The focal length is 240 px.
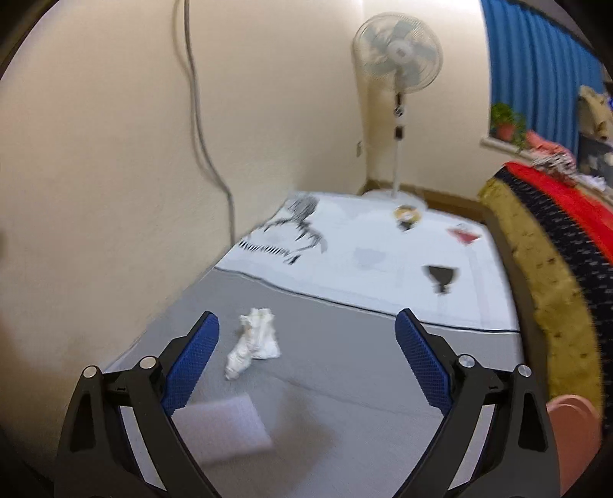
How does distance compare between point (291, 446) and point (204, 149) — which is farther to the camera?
point (204, 149)

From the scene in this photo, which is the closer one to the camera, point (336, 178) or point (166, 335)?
point (166, 335)

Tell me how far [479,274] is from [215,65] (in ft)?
1.742

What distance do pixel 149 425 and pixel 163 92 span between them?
12.85 inches

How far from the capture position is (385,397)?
0.184 metres

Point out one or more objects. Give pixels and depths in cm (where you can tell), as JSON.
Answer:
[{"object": "crumpled white tissue", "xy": [254, 341], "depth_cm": 22.1}, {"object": "pink bin", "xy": [571, 428]}, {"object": "grey desk", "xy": [345, 367], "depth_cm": 21.8}]

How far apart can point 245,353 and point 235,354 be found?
0.036 feet

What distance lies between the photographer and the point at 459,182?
1222 mm

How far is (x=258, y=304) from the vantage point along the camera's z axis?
0.977 ft

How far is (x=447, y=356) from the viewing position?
6.9 centimetres

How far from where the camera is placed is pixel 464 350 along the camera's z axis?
0.209 metres

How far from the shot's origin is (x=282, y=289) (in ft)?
1.050

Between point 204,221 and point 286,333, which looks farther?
point 204,221

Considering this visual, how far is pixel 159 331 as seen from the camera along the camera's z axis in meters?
0.253

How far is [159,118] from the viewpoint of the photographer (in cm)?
21.6

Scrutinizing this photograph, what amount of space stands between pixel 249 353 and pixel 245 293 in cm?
11.4

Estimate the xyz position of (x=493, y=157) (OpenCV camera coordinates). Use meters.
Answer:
(1.160, -0.583, 1.028)

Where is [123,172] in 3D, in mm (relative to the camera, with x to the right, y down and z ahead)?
(-207, -89, 196)
